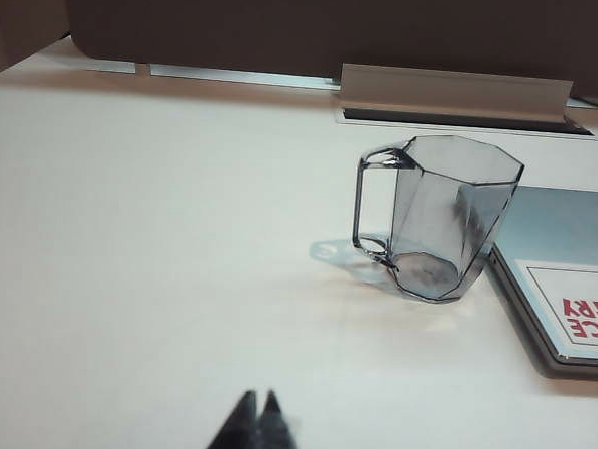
**How far is pixel (287, 162) from me, looking through this camera? No need to be exact. Say it as you would aloud.**
fifty-one centimetres

**What is the depth value of pixel (404, 238)? No need to be exact. Say it as you would aloud.**
thirty-two centimetres

**Find the depth of pixel (303, 263). No need to be exact. Say it as you would aloud.**
thirty-six centimetres

**Quick one: pixel (129, 427) or pixel (32, 147), which is farther out from the camera?**
pixel (32, 147)

